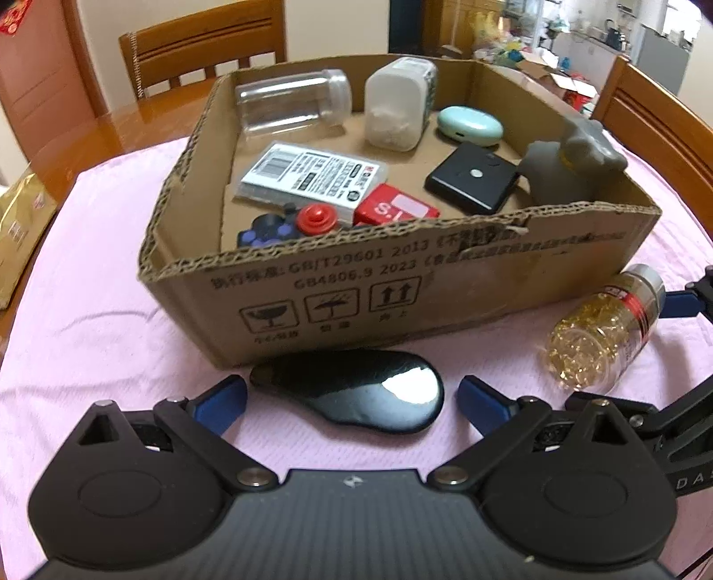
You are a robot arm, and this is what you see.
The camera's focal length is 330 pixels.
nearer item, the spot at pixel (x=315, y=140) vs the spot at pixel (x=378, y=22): spot at pixel (x=315, y=140)
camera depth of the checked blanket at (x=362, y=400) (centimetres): No checked blanket in this image
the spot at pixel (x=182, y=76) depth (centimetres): 55.6
